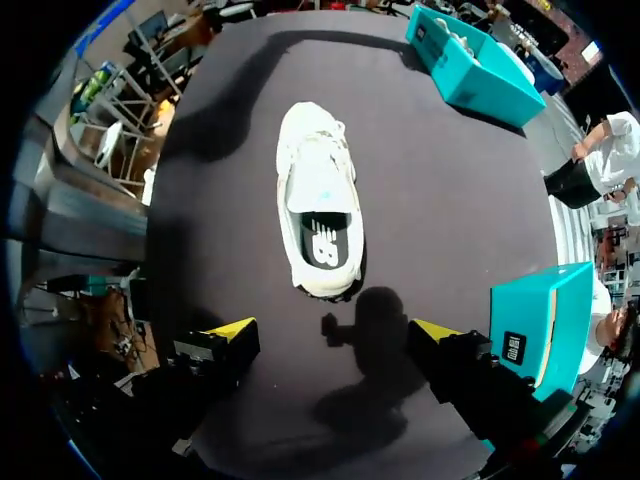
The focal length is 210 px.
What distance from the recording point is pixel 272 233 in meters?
0.301

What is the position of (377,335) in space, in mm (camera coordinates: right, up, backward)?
(65, -133, -290)

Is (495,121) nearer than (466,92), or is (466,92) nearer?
(466,92)

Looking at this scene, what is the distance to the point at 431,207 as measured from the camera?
0.318m

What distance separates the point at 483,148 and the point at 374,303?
1.338ft

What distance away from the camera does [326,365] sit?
0.281 meters

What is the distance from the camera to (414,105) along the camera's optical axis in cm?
34.5

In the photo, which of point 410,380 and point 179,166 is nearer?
point 410,380

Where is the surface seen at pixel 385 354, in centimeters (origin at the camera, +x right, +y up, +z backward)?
(7.9, -16.6, -28.7)

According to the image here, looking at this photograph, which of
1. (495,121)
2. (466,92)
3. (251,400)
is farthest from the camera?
(495,121)

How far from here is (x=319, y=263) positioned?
260 mm

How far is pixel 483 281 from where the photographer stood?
30.8cm

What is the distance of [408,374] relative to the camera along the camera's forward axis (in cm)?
28.3

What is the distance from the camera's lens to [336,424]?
0.266 meters

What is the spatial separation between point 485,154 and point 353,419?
58.4cm

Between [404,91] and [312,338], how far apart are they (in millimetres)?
510

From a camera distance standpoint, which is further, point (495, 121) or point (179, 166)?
point (495, 121)

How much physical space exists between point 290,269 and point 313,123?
20.4cm

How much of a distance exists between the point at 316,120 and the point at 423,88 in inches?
12.78

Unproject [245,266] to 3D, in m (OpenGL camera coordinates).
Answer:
(-0.131, -0.030, -0.293)

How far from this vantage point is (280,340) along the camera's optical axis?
282 mm

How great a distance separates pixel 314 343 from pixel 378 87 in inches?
19.59

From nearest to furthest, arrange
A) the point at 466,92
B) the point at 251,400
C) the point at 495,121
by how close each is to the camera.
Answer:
the point at 251,400
the point at 466,92
the point at 495,121
